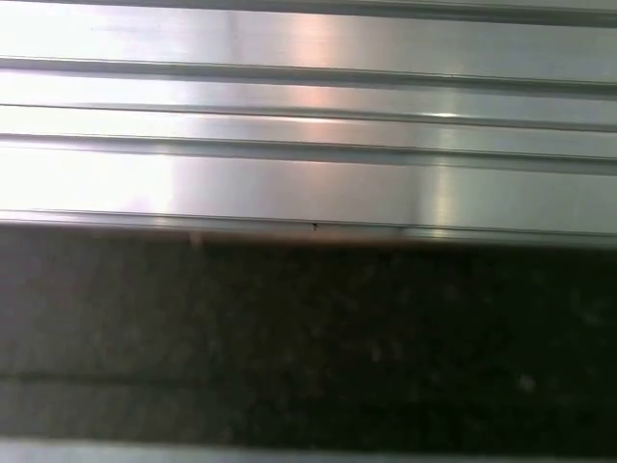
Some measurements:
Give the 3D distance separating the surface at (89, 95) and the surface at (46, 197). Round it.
approx 6 centimeters

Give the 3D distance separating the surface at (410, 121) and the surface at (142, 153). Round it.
approx 14 centimeters

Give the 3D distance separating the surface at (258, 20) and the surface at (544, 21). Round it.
approx 15 centimeters

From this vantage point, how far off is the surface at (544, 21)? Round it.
Roughly 20 centimeters from the viewpoint.

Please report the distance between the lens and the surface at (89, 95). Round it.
20 centimeters, roughly.

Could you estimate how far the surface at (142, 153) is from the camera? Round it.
20 centimeters.

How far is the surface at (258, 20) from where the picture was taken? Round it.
Around 20 centimeters.

